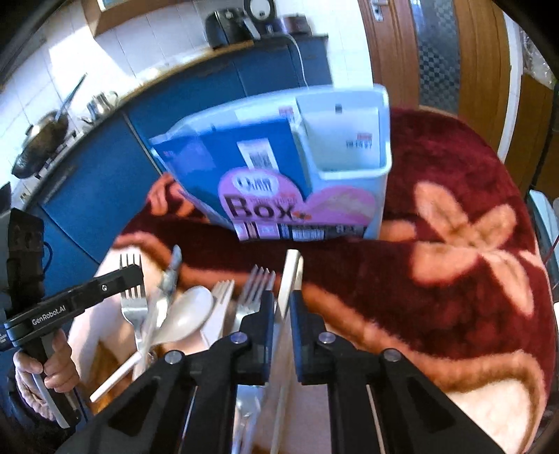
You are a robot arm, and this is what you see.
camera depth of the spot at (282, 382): 4.6 inches
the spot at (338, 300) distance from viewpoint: 5.5 inches
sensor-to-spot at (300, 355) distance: 2.8 inches
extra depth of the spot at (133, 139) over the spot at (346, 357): 16.7 inches
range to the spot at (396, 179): 7.8 inches
